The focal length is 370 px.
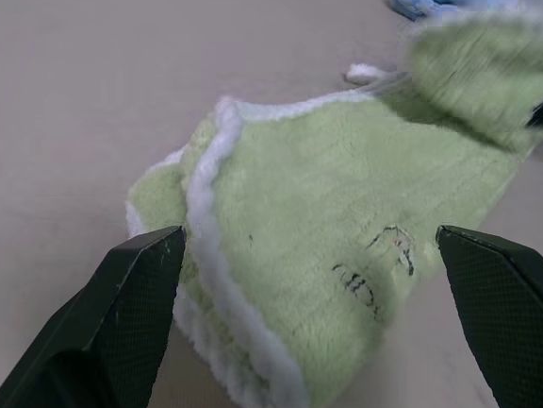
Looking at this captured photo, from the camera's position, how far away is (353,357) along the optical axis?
109mm

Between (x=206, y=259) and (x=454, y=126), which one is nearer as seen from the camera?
(x=206, y=259)

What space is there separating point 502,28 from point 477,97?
0.119 ft

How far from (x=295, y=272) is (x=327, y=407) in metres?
0.042

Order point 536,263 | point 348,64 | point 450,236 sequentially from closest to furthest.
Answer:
point 536,263, point 450,236, point 348,64

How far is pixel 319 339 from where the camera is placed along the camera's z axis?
105 mm

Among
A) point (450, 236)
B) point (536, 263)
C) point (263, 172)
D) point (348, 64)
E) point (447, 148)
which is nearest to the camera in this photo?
point (536, 263)

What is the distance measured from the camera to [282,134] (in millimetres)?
171

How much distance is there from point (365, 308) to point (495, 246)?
50 mm

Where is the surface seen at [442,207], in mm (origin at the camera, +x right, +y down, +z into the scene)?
(80, 2, 173)

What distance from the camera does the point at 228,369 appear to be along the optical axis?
0.101 meters

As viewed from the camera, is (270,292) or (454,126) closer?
(270,292)

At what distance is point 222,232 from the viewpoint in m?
0.117

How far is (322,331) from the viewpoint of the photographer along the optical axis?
0.351 ft

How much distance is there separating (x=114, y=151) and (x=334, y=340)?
4.80 inches

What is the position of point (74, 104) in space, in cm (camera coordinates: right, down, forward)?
(-9.4, -4.8, 17.9)

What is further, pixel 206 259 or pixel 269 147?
pixel 269 147

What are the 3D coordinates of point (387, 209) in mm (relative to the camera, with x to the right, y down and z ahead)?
(49, 2, 156)

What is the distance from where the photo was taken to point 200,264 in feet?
0.341

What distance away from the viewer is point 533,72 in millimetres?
196

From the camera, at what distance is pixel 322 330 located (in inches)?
4.22

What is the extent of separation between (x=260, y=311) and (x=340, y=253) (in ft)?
0.127

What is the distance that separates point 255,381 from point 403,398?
58 mm
